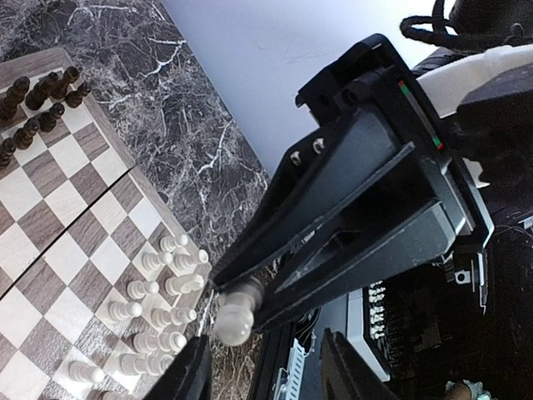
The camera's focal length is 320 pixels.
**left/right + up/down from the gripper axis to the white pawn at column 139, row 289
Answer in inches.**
3.9 to the left, 3.6 down

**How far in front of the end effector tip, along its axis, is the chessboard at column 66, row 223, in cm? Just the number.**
11.6

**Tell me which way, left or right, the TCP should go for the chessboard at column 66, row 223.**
left

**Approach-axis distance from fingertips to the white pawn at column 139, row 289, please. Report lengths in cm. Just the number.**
11.7

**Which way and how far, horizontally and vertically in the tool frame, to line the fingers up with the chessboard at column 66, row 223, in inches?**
5.8 to the left, 1.2 down

